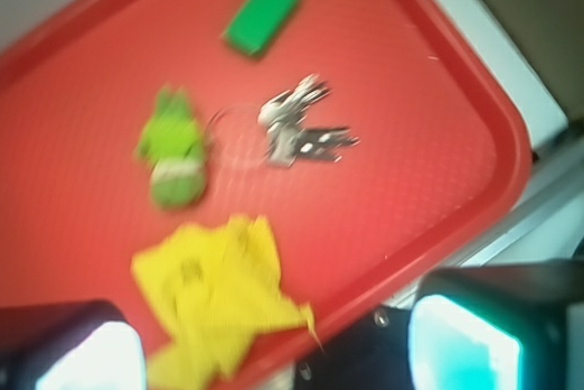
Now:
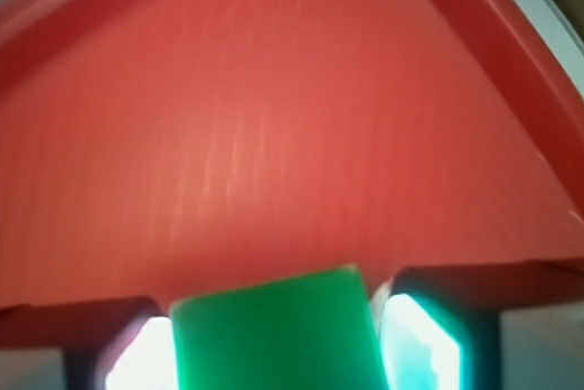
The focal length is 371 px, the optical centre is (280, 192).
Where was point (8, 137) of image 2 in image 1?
[142, 3]
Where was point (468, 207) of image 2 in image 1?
[366, 46]
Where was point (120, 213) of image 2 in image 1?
[189, 38]
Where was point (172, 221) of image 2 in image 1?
[212, 42]
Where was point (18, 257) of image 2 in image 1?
[141, 55]
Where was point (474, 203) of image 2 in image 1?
[371, 44]
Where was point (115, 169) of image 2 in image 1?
[189, 18]
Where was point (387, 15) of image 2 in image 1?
out of view
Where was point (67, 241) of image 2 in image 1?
[164, 49]
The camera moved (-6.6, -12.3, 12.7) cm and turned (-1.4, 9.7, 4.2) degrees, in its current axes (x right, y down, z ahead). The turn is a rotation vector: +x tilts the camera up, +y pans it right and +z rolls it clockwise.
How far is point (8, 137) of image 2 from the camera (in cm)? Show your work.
In image 1: (142, 3)
Lens distortion: too large to triangulate
Estimated depth ≈ 12.5 cm
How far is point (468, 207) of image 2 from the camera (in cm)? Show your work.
In image 1: (366, 46)
Lens distortion: small
Corrected for the turn = (366, 46) rotated by (1.4, -9.7, -4.2) degrees = (291, 35)
Disparity in x = 291 - 468 = -177 px
Pixels from centre = 291 - 280 = 11 px
Depth = (focal length × move right - pixels from centre × move ahead) / disparity = (371 × (-6.6) - 11 × 12.7) / (-177) = (-2448.6 - 139.7) / (-177) = -2588.3 / (-177) = 14.6 cm
